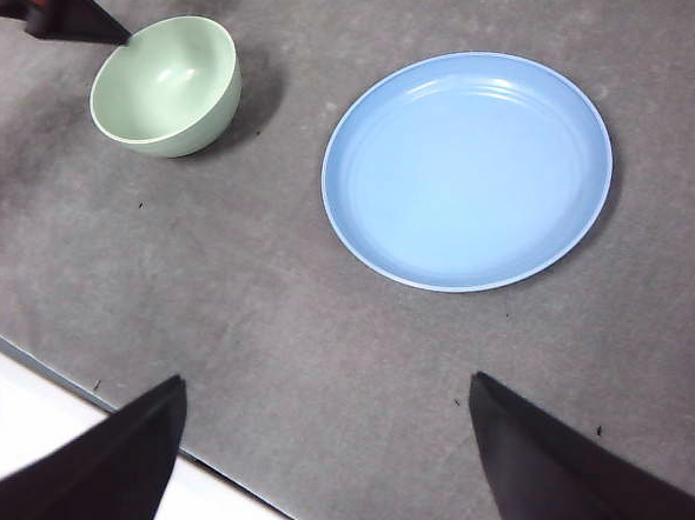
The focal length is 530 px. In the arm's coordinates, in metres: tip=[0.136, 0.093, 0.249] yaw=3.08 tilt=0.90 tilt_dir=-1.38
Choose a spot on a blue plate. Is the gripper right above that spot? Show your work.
Blue plate: pixel (468, 165)
Going straight down, the gripper lands at: (440, 487)
Error right in the image ≈ 0.042 m
Error up in the image ≈ 0.222 m
Image right, in the arm's axes = (cos(yaw), sin(yaw)) = (cos(3.08), sin(3.08)) = (-0.998, 0.062)
Image up, in the arm's axes = (-sin(yaw), cos(yaw)) = (-0.062, -0.998)
Move = error right * image right + error up * image up = 0.042 * (-0.998, 0.062) + 0.222 * (-0.062, -0.998) = (-0.056, -0.219) m
New position = tip + move = (0.136, 0.093) + (-0.056, -0.219) = (0.080, -0.126) m
Distance to move = sqrt((-0.056)^2 + (-0.219)^2) = 0.226 m
Lined up (within 0.02 m)? 0.226 >= 0.02, so no
